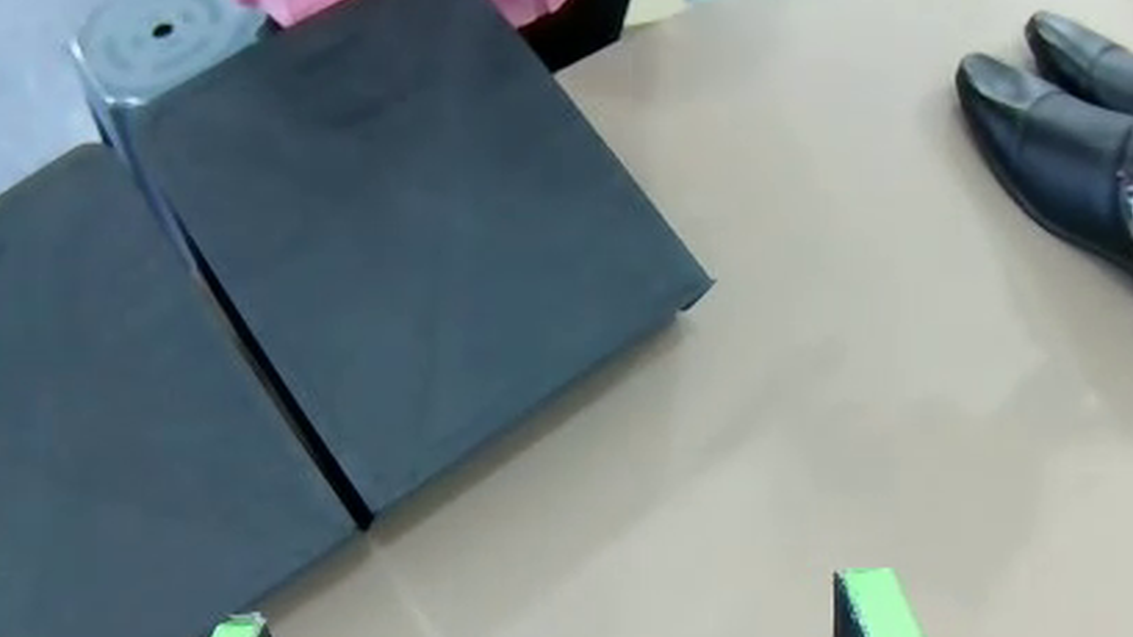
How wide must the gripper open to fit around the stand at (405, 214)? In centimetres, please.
21.2 cm

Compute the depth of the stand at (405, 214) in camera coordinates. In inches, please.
20.1 in

